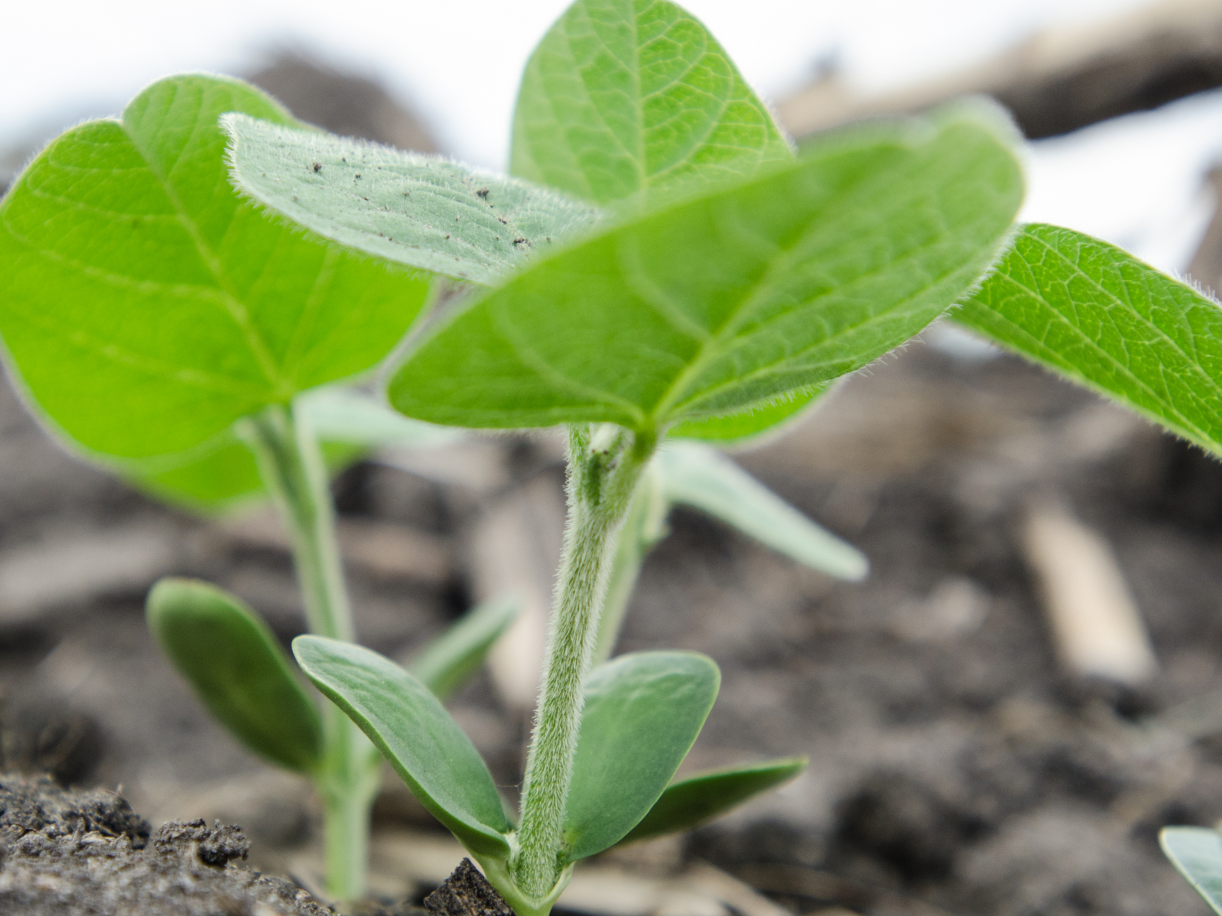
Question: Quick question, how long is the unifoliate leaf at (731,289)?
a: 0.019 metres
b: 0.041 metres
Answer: b

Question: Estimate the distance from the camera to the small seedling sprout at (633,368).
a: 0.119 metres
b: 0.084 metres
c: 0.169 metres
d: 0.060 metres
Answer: b

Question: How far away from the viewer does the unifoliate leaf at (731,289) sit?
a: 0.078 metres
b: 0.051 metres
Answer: a

